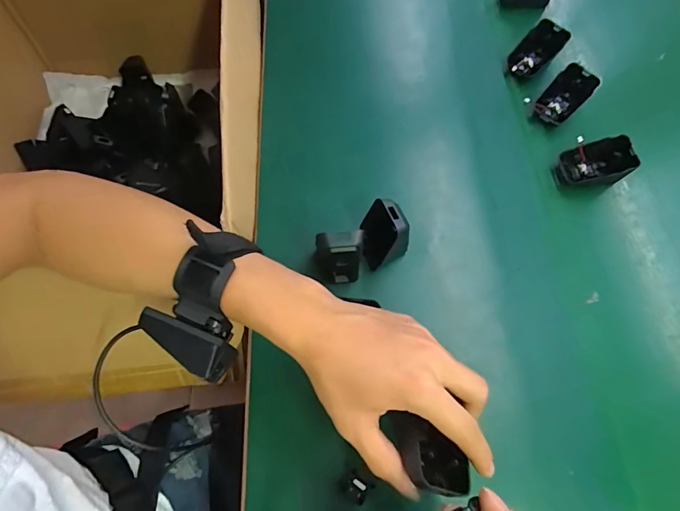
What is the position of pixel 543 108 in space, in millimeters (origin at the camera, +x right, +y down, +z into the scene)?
(240, -173, 481)

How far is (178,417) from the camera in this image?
472 millimetres

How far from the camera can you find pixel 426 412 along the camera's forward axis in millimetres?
237

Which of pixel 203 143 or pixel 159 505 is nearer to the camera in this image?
pixel 159 505

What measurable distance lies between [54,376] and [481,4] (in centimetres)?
68.1

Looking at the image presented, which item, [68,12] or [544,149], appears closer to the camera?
[544,149]

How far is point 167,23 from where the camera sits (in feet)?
2.40

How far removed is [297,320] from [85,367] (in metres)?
0.28

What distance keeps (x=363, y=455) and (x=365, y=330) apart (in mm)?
76

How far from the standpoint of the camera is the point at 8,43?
64.7cm

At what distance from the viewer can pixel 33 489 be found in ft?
0.99

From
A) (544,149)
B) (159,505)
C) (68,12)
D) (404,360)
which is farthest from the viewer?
(68,12)

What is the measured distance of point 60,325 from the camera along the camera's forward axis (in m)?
0.36

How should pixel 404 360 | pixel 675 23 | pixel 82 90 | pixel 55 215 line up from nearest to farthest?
pixel 404 360, pixel 55 215, pixel 82 90, pixel 675 23

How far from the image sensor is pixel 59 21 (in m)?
0.69

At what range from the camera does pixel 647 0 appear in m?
1.16

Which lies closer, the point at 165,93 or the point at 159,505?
the point at 159,505

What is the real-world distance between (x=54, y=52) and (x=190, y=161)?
0.35 meters

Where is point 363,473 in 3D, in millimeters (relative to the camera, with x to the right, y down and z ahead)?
(18, 167, 312)

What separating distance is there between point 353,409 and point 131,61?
783 millimetres

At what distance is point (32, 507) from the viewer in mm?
295

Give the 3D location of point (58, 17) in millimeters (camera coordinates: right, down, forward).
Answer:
(-475, -401, 688)

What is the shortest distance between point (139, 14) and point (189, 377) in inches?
25.11
